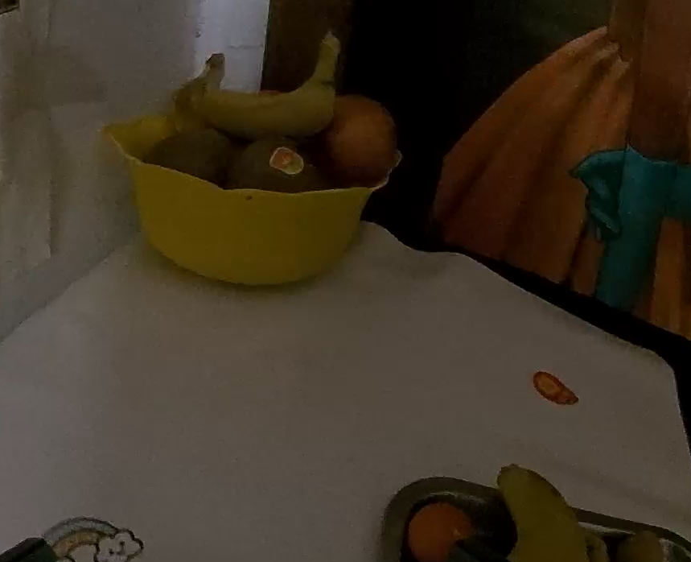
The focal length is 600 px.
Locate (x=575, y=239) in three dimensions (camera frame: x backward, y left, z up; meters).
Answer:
(-0.751, -0.301, 0.064)

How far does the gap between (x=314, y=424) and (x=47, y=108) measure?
0.268 metres

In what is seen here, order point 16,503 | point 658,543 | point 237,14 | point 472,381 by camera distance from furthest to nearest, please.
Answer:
point 237,14, point 472,381, point 658,543, point 16,503

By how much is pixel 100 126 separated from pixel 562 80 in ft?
1.715

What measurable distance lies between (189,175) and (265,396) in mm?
155

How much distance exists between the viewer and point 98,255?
0.450 meters

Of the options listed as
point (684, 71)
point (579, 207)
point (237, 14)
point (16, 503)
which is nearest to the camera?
point (16, 503)

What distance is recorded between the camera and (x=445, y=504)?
0.278 meters

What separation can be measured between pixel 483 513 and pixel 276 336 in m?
0.187

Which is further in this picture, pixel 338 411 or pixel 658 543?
pixel 338 411

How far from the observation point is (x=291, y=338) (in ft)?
1.351

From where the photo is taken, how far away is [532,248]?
77.6cm

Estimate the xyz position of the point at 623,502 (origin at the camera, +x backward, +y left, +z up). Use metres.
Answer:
(-0.337, -0.182, -0.130)

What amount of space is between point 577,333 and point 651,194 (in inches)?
12.01

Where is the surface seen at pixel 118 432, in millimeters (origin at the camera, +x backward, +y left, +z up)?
(-305, 123, -81)

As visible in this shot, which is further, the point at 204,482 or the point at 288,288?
the point at 288,288

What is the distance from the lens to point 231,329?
1.332 ft

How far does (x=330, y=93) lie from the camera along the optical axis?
391mm

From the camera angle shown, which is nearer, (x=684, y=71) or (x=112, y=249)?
(x=112, y=249)

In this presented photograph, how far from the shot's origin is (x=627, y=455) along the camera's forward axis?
38.0cm

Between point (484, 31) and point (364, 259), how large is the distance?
1.157 ft

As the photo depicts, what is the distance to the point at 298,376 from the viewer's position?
378mm

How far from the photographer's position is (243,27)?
0.526 metres
